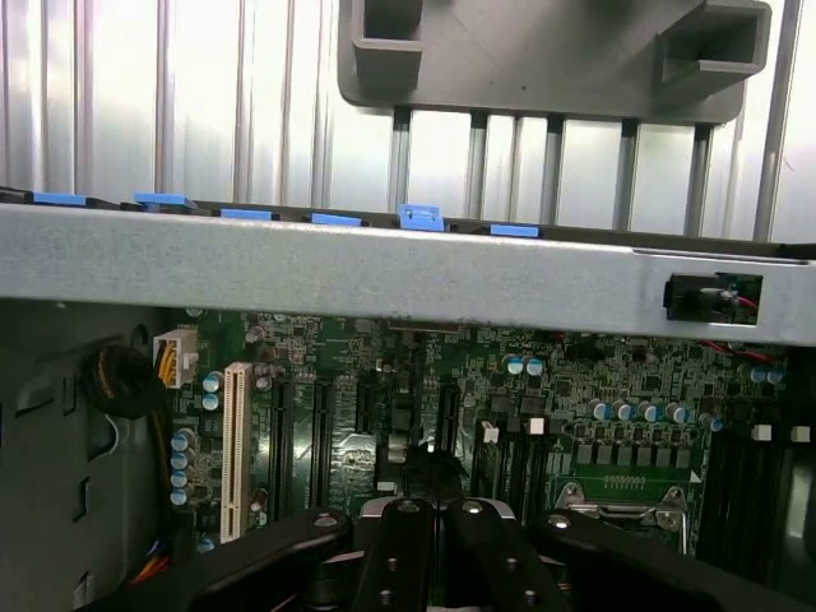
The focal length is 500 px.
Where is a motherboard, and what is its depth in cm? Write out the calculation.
Pixel: (539, 421)
Edge pixels: (175, 428), (711, 444)
Apparent span = sqrt((711 - 175)^2 + (444 - 428)^2) = 536 px
True span ≈ 27.3 cm
Depth = focal length * true span / apparent span = 500 * 27.3 / 536 = 25.5 cm
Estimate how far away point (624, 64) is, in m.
0.251
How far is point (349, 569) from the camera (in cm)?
9.6
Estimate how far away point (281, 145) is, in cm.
25.2
